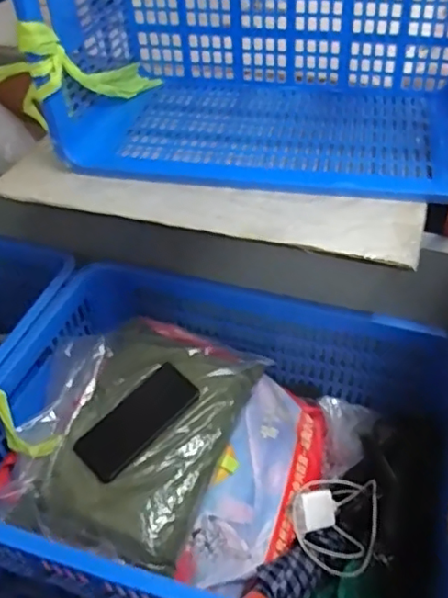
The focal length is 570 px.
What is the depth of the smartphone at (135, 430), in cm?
81.2
